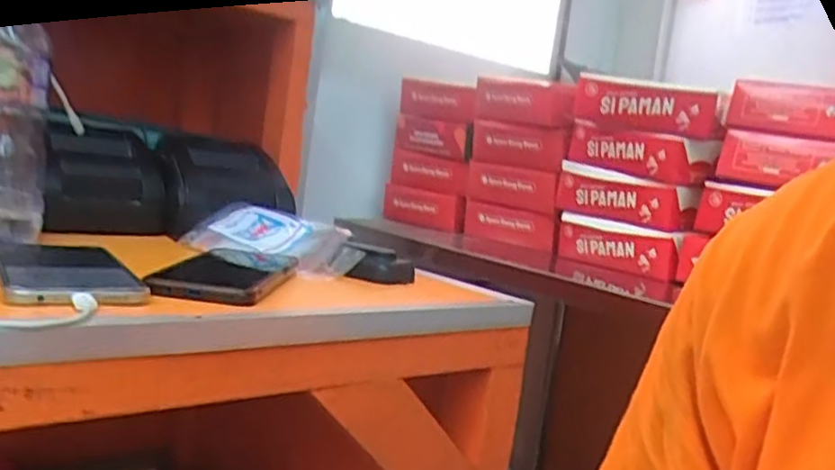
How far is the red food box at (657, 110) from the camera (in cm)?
96.4
